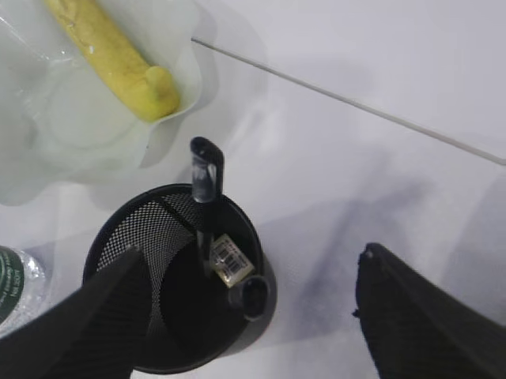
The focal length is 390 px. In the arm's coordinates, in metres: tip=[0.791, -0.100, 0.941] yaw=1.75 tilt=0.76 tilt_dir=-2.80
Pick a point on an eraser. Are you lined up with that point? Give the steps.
Eraser: at (230, 260)
Going straight down, the gripper lands at: (266, 269)
Gap right in the picture ≈ -0.032 m
Gap up in the picture ≈ 0.013 m
Picture right, in the arm's axes = (cos(yaw), sin(yaw)) = (cos(1.75), sin(1.75)) = (-0.178, 0.984)
Picture up, in the arm's axes = (-sin(yaw), cos(yaw)) = (-0.984, -0.178)
Move = gap right * picture right + gap up * picture up = -0.032 * (-0.178, 0.984) + 0.013 * (-0.984, -0.178) = (-0.007, -0.034) m
Goal = tip + move = (0.791, -0.100) + (-0.007, -0.034) = (0.784, -0.134) m
Length of the move = sqrt((-0.007)^2 + (-0.034)^2) = 0.035 m
Lined up (within 0.02 m)? 0.035 >= 0.02, so no
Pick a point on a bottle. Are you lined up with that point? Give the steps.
Bottle: at (12, 284)
Going straight down, the gripper lands at: (266, 269)
Gap right in the picture ≈ -0.168 m
Gap up in the picture ≈ -0.001 m
Picture right, in the arm's axes = (cos(yaw), sin(yaw)) = (cos(1.75), sin(1.75)) = (-0.178, 0.984)
Picture up, in the arm's axes = (-sin(yaw), cos(yaw)) = (-0.984, -0.178)
Move = gap right * picture right + gap up * picture up = -0.168 * (-0.178, 0.984) + (-0.001) * (-0.984, -0.178) = (0.031, -0.165) m
Goal = tip + move = (0.791, -0.100) + (0.031, -0.165) = (0.822, -0.265) m
Length of the move = sqrt(0.031^2 + (-0.165)^2) = 0.168 m
Lined up (within 0.02 m)? 0.168 >= 0.02, so no
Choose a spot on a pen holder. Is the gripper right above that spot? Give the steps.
Pen holder: at (158, 229)
Going straight down, the gripper lands at: (266, 269)
Gap right in the picture ≈ -0.066 m
Gap up in the picture ≈ 0.027 m
Picture right, in the arm's axes = (cos(yaw), sin(yaw)) = (cos(1.75), sin(1.75)) = (-0.178, 0.984)
Picture up, in the arm's axes = (-sin(yaw), cos(yaw)) = (-0.984, -0.178)
Move = gap right * picture right + gap up * picture up = -0.066 * (-0.178, 0.984) + 0.027 * (-0.984, -0.178) = (-0.015, -0.070) m
Goal = tip + move = (0.791, -0.100) + (-0.015, -0.070) = (0.776, -0.170) m
Length of the move = sqrt((-0.015)^2 + (-0.070)^2) = 0.072 m
Lined up (within 0.02 m)? 0.072 >= 0.02, so no
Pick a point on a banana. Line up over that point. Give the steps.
Banana: at (111, 55)
Going straight down, the gripper lands at: (266, 269)
Gap right in the picture ≈ -0.130 m
Gap up in the picture ≈ 0.178 m
Picture right, in the arm's axes = (cos(yaw), sin(yaw)) = (cos(1.75), sin(1.75)) = (-0.178, 0.984)
Picture up, in the arm's axes = (-sin(yaw), cos(yaw)) = (-0.984, -0.178)
Move = gap right * picture right + gap up * picture up = -0.130 * (-0.178, 0.984) + 0.178 * (-0.984, -0.178) = (-0.152, -0.160) m
Goal = tip + move = (0.791, -0.100) + (-0.152, -0.160) = (0.639, -0.260) m
Length of the move = sqrt((-0.152)^2 + (-0.160)^2) = 0.221 m
Already lined up (within 0.02 m)? 0.221 >= 0.02, so no
